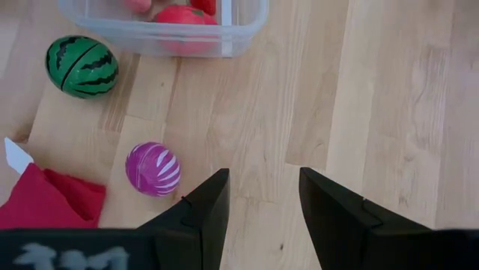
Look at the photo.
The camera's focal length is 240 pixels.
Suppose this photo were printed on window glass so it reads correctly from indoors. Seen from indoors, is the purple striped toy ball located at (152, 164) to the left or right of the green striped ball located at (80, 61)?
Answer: Right
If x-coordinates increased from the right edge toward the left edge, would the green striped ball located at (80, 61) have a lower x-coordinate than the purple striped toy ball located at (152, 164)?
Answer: No
